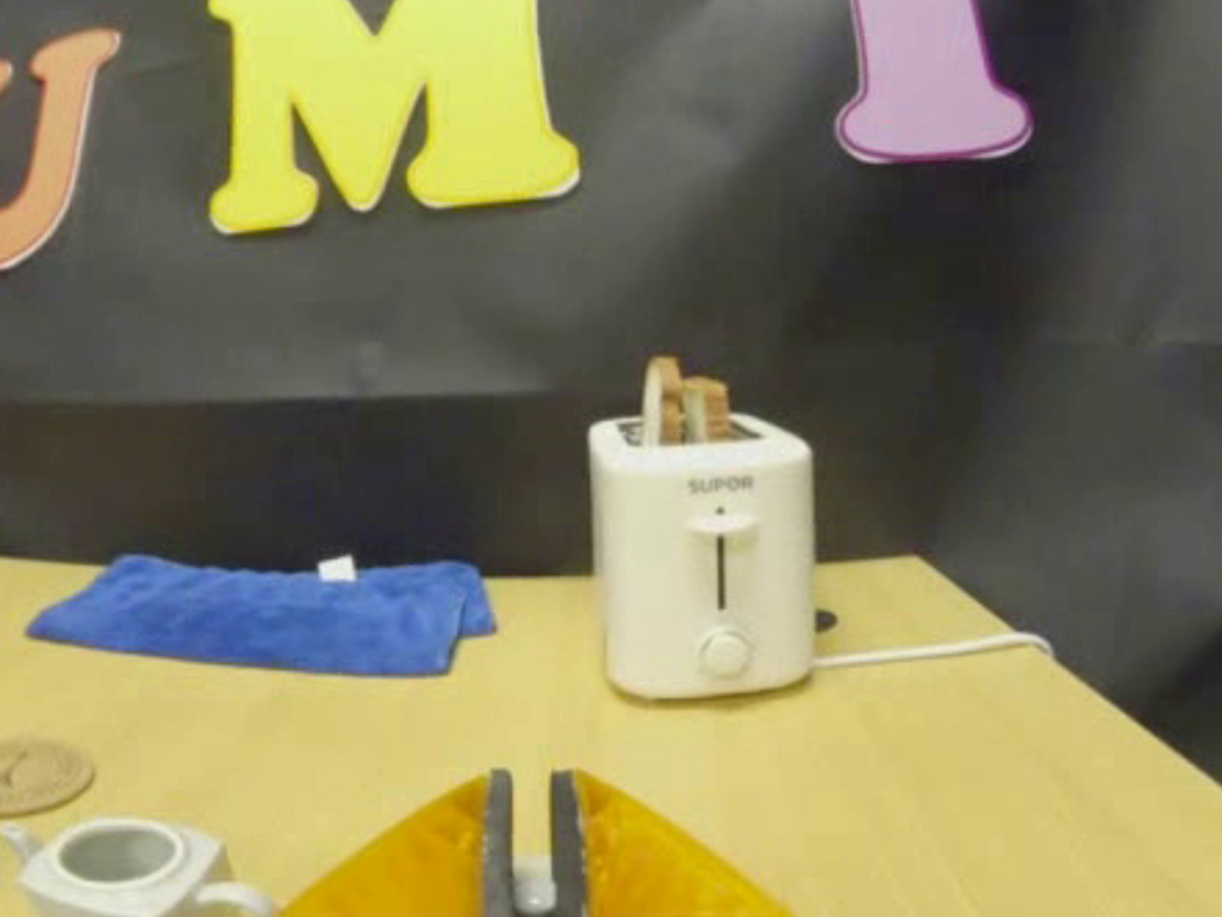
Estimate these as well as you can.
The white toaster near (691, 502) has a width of 12.6cm.
